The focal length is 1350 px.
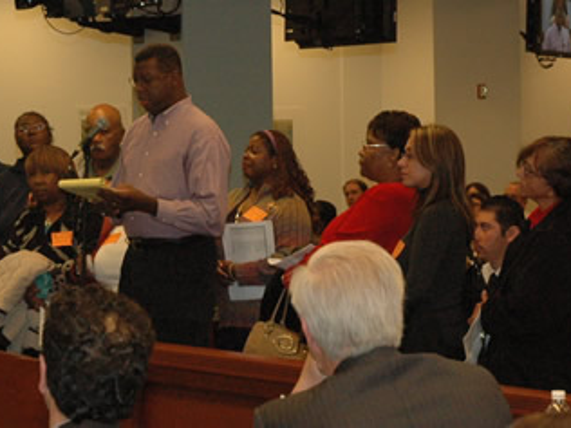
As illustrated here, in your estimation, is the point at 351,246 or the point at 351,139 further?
the point at 351,139

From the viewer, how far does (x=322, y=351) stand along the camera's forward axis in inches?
104

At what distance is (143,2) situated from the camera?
25.2ft

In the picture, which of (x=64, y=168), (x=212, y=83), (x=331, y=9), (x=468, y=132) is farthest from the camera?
(x=468, y=132)

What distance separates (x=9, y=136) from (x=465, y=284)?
725 centimetres

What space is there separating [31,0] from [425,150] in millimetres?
4420

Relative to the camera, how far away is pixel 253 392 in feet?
12.5

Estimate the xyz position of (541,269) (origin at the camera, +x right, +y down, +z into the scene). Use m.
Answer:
(0.72, 0.16, 3.78)

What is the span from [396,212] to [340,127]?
7226 mm

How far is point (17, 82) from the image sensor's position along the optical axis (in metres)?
11.2

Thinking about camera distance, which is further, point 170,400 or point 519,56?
point 519,56

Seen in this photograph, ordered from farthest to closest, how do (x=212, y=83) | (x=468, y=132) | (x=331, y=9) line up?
(x=468, y=132) → (x=331, y=9) → (x=212, y=83)

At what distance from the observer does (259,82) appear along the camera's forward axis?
7.01 m

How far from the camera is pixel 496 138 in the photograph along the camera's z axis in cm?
1122

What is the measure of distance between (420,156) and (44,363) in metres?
2.00

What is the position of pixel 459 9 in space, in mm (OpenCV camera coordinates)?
(1439, -1685, 11113)

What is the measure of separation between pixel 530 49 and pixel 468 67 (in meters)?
0.55

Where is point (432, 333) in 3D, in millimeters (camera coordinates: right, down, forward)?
(471, 382, 4308)

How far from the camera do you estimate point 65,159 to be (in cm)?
582

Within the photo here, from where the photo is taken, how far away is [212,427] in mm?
4002

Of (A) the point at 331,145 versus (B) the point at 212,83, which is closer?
(B) the point at 212,83

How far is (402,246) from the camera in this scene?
4440 mm

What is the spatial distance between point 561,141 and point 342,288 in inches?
64.3
